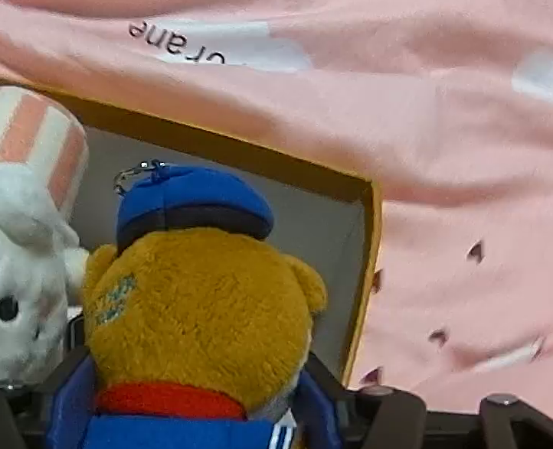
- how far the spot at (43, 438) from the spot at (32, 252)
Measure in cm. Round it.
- I get 8 centimeters.
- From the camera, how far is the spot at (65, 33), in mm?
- Estimated at 381 millimeters.
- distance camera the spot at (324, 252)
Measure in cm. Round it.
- That's 25 centimeters.
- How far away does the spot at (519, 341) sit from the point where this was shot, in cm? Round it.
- The camera is 31 centimeters from the spot at (519, 341).
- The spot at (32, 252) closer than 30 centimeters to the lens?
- yes
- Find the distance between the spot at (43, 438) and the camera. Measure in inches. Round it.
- Its depth is about 3 inches.
